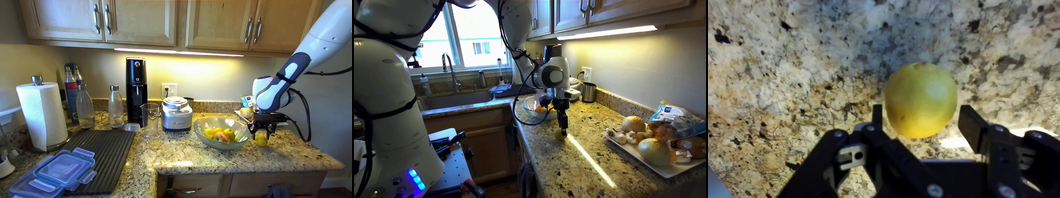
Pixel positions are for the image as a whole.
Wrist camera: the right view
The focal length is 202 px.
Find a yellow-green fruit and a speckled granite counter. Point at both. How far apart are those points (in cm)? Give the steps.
Yellow-green fruit: pixel (920, 100), depth ~ 13.6 cm
Speckled granite counter: pixel (790, 91), depth ~ 22.0 cm
Offset in the image plane ~ 12.8 cm
Depth offset = 22.0 - 13.6 = 8.4 cm
Straight-line distance = sqrt(offset in the image plane**2 + depth offset**2) = sqrt(12.8**2 + 8.4**2) = 15.3 cm
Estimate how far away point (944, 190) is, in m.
0.07
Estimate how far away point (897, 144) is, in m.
0.10
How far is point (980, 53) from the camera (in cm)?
17.0
